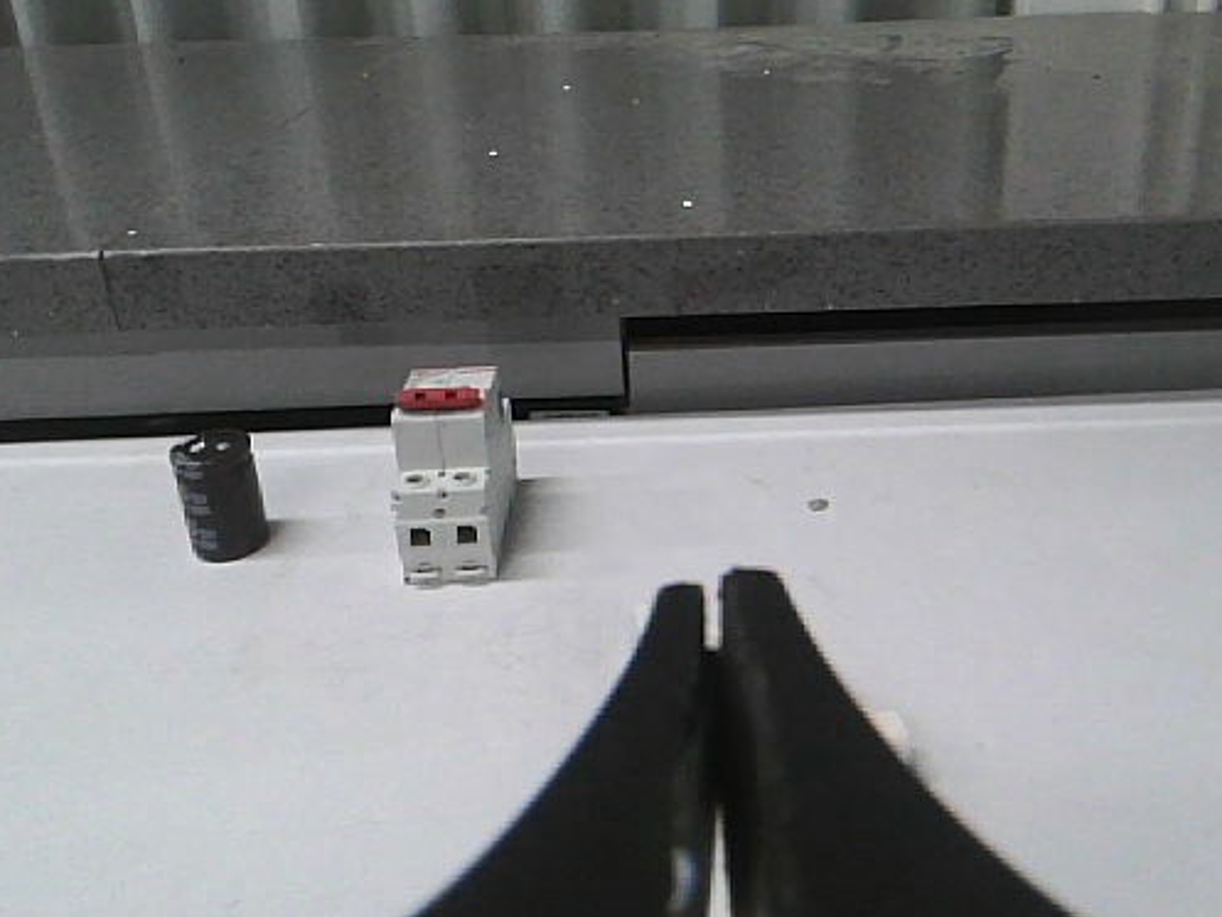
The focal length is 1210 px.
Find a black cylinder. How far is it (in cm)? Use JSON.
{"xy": [212, 465], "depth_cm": 46.9}
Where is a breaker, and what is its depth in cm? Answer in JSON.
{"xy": [453, 492], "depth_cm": 45.3}
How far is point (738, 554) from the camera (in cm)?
48.3
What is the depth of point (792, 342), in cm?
59.0
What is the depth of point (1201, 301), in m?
0.588
